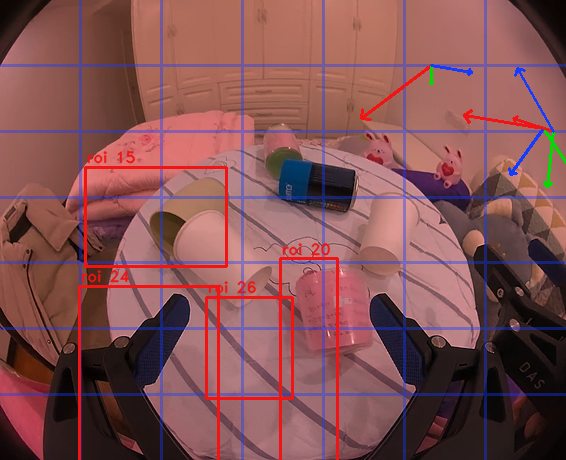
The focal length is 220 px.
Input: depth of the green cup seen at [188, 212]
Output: 21.9 centimetres.
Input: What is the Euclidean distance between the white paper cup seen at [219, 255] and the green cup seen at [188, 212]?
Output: 6.5 centimetres.
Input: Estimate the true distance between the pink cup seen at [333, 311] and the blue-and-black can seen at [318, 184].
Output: 18.6 centimetres.
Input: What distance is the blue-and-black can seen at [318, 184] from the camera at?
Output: 29.2 centimetres.
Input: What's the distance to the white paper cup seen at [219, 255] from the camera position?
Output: 19.3 centimetres.
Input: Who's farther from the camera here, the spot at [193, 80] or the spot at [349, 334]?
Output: The spot at [193, 80].
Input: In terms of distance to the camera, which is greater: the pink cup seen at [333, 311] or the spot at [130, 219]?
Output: The spot at [130, 219].
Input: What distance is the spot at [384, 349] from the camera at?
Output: 17.6 centimetres.
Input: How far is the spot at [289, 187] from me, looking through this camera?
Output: 30.6 centimetres.
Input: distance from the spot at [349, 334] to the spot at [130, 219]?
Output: 101.4 centimetres.
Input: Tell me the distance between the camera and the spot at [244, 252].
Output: 20.0 centimetres.
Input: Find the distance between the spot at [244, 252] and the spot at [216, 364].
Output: 11.0 centimetres.
